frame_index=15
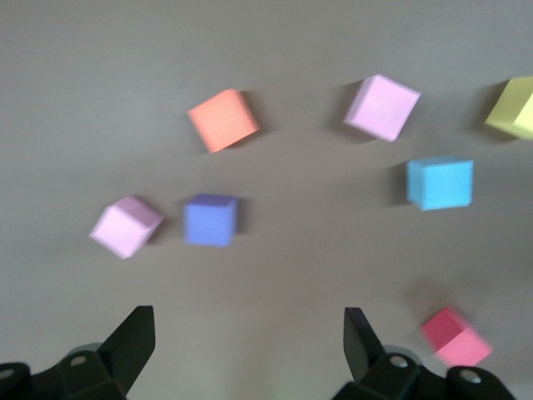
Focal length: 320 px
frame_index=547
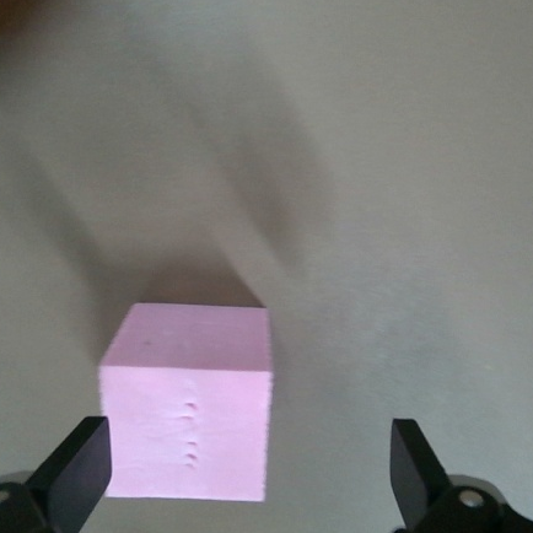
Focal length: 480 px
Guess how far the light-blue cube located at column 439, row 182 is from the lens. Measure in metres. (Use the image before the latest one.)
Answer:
The camera is 0.425 metres from the light-blue cube located at column 439, row 182.
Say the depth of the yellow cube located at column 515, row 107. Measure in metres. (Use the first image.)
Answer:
The depth is 0.407 metres.
